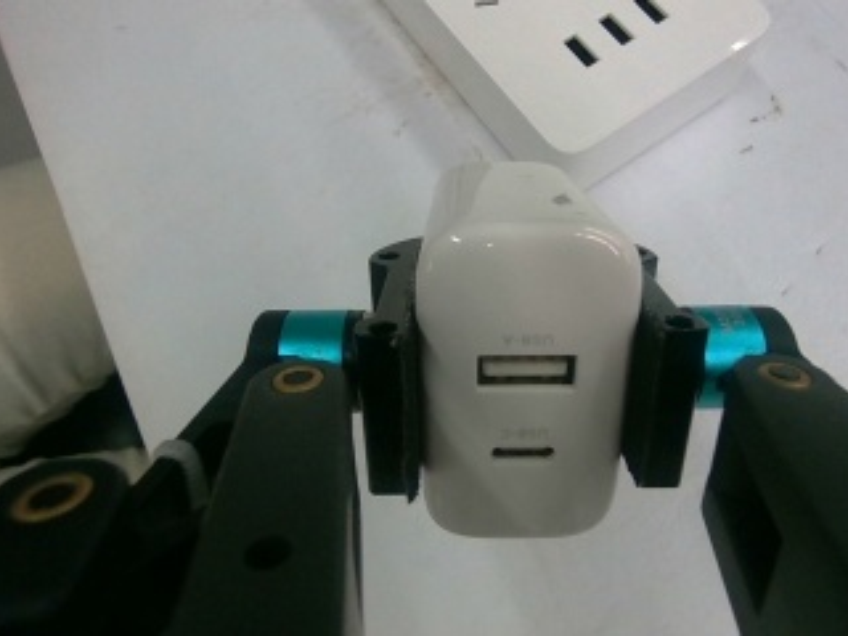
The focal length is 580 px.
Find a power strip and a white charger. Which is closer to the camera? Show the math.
Power strip: pixel (584, 75), depth ≈ 17.8 cm
White charger: pixel (528, 263), depth ≈ 8.3 cm
Compare the depths: 8.3 < 17.8
Closer: white charger
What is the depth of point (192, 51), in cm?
22.6
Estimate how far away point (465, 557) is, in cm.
16.8
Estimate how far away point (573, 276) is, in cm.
8.3
